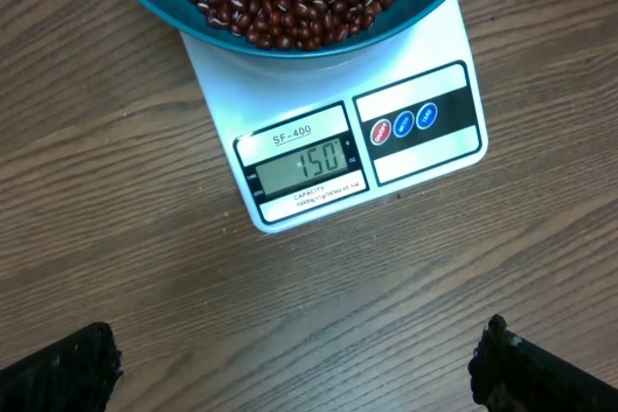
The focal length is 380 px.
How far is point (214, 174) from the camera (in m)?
0.243
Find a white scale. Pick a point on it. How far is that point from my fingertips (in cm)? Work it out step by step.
Where the fingertips would meet: at (300, 345), depth ≈ 9.5 cm
White scale: at (347, 126), depth ≈ 22.2 cm
Ahead = object depth − fingertip depth = 22.2 − 9.5 = 12.7 cm
Right of the fingertips ≈ 2.6 cm
Down from the fingertips ≈ -8.3 cm
Distance = √(ahead² + right² + down²) = √(12.7² + 2.6² + (-8.3)²) = 15.4 cm
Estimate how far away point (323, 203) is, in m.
0.233
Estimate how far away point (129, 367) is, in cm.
26.1
